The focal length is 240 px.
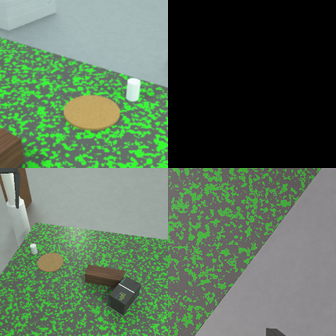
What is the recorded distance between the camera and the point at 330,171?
1.64 meters

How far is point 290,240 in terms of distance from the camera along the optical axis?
1.48 meters

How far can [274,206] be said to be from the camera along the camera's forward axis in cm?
49.8

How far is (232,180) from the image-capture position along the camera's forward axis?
1.534 ft

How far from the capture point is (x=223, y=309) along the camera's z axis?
4.201 feet
